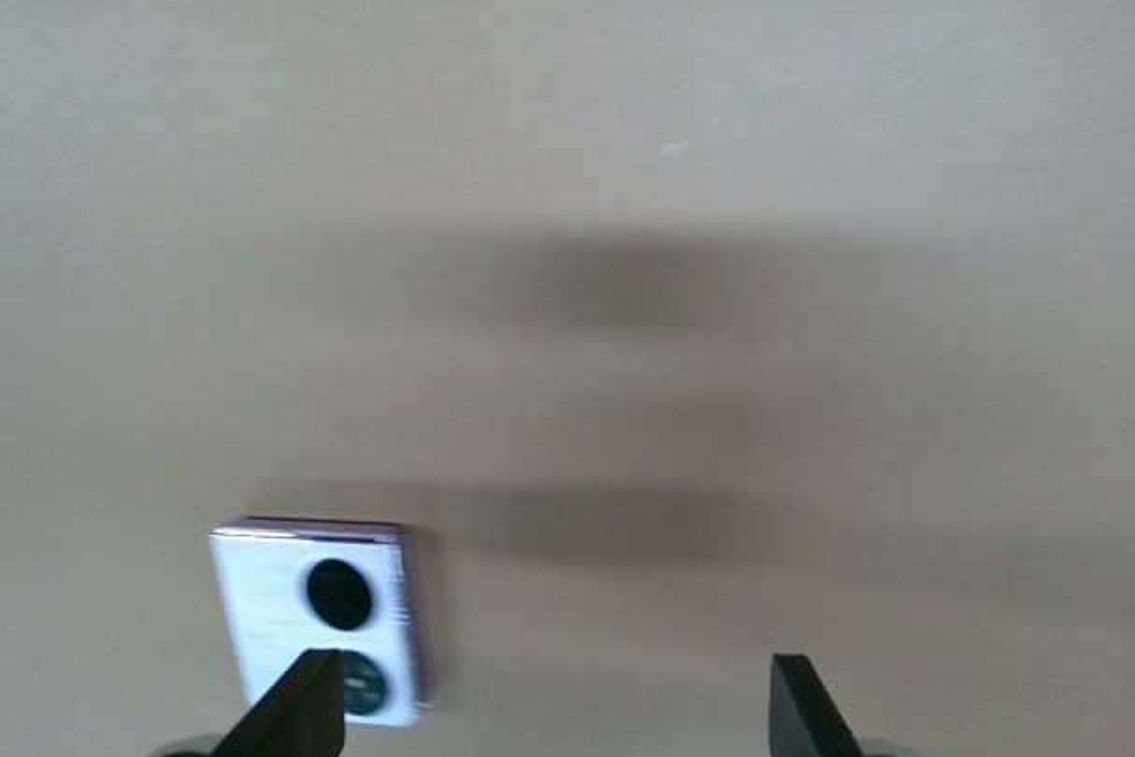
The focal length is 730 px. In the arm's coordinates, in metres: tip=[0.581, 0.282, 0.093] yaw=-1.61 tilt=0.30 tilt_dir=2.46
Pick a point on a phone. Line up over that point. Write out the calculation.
Phone: at (330, 623)
Where the gripper would land: (625, 480)
Offset right in the picture: about -0.115 m
Offset up in the picture: about -0.062 m
Picture right, in the arm's axes = (cos(yaw), sin(yaw)) = (cos(-1.61), sin(-1.61)) = (-0.039, -0.999)
Picture up, in the arm's axes = (-sin(yaw), cos(yaw)) = (0.999, -0.039)
Move = offset right * picture right + offset up * picture up = -0.115 * (-0.039, -0.999) + (-0.062) * (0.999, -0.039) = (-0.057, 0.117) m
Goal = tip + move = (0.581, 0.282) + (-0.057, 0.117) = (0.524, 0.399) m
Distance to move = sqrt((-0.057)^2 + 0.117^2) = 0.130 m
Lined up to begin with (within 0.02 m)? 0.130 >= 0.02, so no
